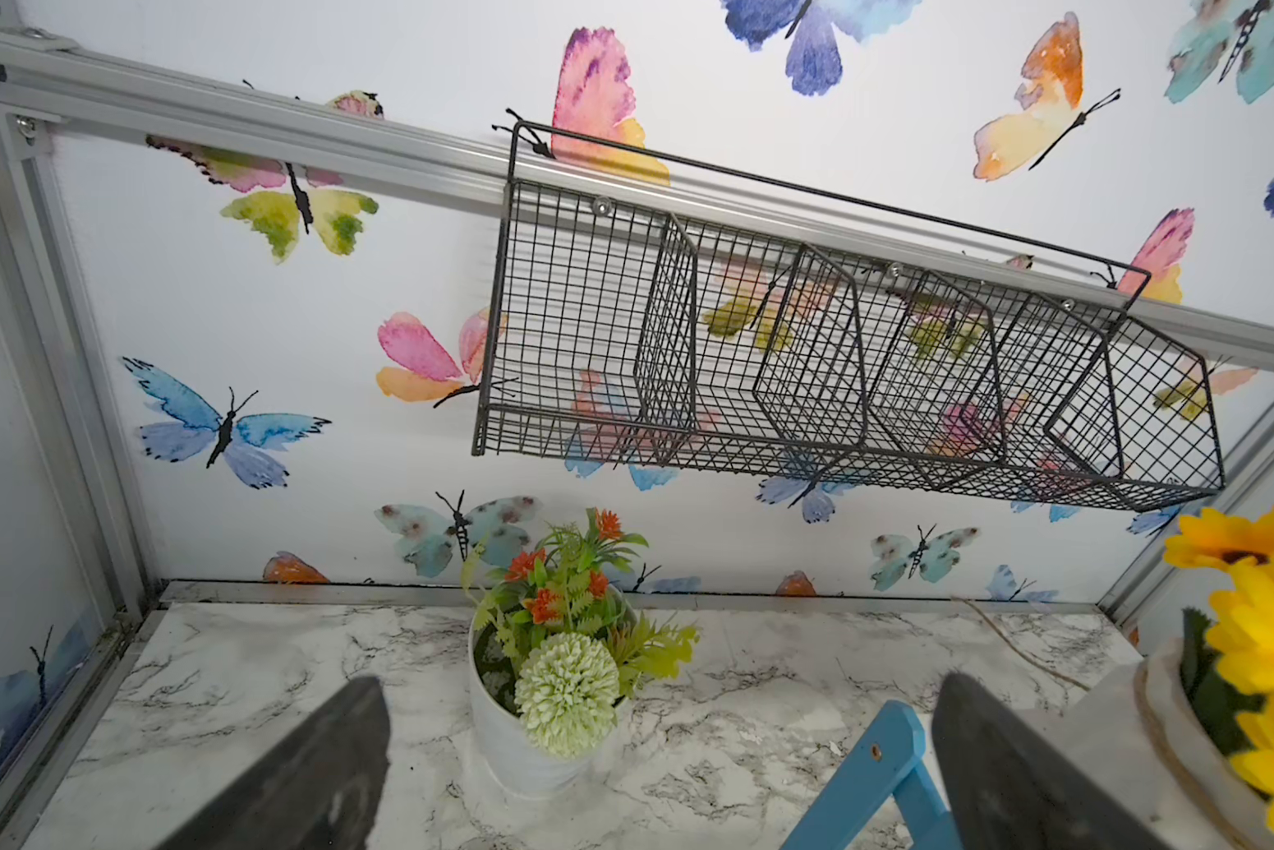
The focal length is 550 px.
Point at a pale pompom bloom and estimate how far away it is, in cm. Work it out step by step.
Pixel: (569, 684)
Endpoints: (515, 687), (614, 702)
Apparent size = √((614 - 515)² + (702 - 687)²) = 100 px
True size ≈ 6.0 cm
Distance = focal length × true size / apparent size = 550 × 6.0 / 100 = 33.0 cm
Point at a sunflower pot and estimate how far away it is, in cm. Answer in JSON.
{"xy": [1133, 732], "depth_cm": 18.5}
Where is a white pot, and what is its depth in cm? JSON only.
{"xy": [531, 773], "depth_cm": 39.5}
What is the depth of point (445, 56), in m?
0.350
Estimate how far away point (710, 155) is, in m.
0.408
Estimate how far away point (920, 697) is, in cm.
59.2
